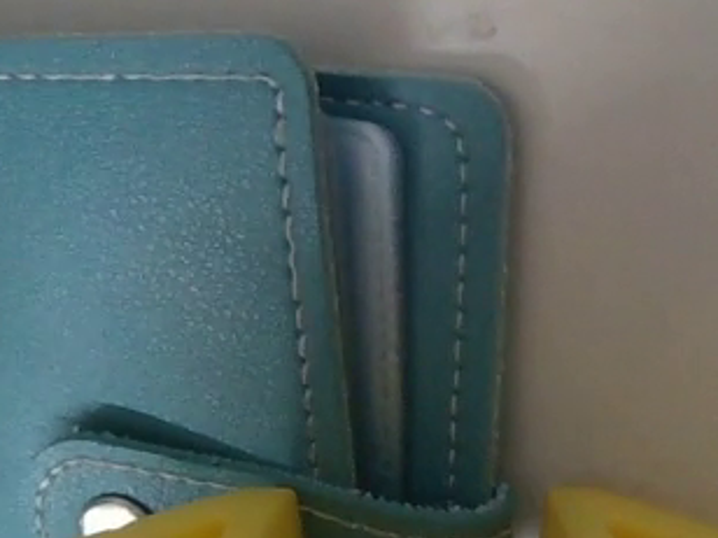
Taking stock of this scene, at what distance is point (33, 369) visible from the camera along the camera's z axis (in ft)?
0.33

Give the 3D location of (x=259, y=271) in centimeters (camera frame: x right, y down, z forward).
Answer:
(-0.9, 0.0, 8.5)

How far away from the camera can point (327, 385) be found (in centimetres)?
8.7

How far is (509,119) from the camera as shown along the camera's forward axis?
0.264 feet

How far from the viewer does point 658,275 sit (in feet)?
0.26

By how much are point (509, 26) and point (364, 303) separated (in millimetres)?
28

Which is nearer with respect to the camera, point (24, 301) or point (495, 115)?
point (495, 115)

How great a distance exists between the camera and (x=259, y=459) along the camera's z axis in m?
0.09

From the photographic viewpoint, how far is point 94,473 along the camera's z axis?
0.10 m

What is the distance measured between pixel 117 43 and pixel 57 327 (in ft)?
0.10

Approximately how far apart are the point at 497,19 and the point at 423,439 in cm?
4.1

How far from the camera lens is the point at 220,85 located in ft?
0.26

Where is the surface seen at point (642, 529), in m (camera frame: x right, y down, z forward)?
(0.025, 0.022, 0.080)

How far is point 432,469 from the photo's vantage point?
0.09 metres

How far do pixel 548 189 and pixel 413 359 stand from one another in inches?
0.82

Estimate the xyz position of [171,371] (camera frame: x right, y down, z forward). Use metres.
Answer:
(-0.019, 0.010, 0.094)

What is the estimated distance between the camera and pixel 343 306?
0.284 feet
